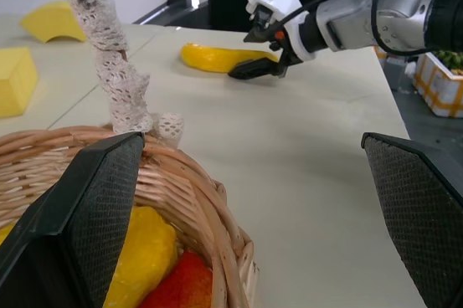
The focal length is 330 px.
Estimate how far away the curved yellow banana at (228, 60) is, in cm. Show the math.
Real span ≈ 3.4 cm
Edge pixels: (227, 72), (230, 49)
Span in the image = √((230 - 227)² + (72 - 49)²) = 23 px
Distance = focal length × real span / span in the image = 330 × 3.4 / 23 = 48.8 cm
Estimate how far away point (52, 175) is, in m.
0.21
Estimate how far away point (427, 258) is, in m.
0.07
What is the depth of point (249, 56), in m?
0.49
